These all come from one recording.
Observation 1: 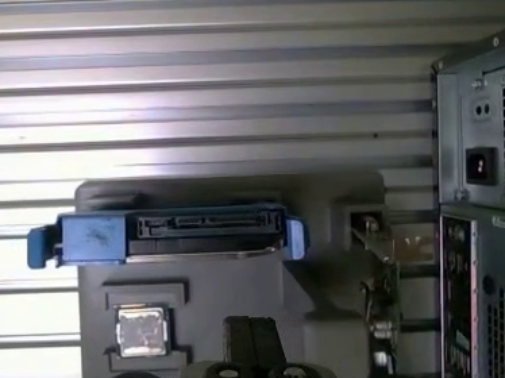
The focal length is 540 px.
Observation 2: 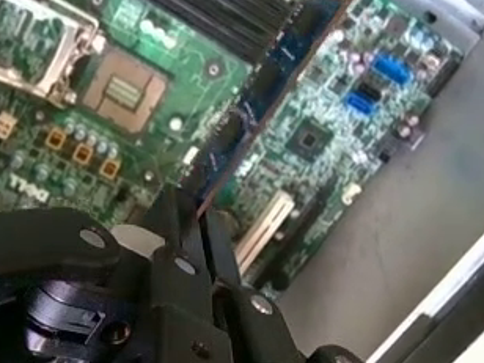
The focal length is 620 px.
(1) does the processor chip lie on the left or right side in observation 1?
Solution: left
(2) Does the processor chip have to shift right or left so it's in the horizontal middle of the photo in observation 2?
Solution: right
